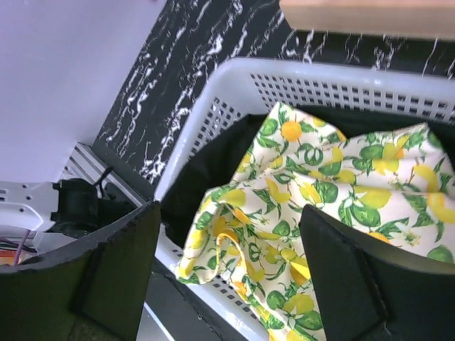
The lemon-print cloth at pixel (320, 185): left or right of the hand? Answer: right
What forward advance puts the fingertips level with the lemon-print cloth at pixel (320, 185)? Use centimeters. Round it. Digits only. Answer: 6
